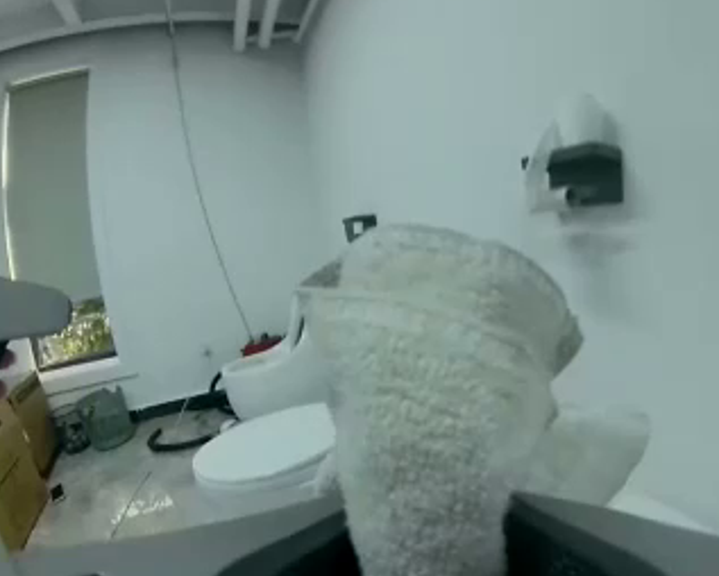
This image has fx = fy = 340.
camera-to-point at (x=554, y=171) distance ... 1.8 feet
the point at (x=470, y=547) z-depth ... 0.2 feet
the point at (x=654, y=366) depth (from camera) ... 1.5 feet
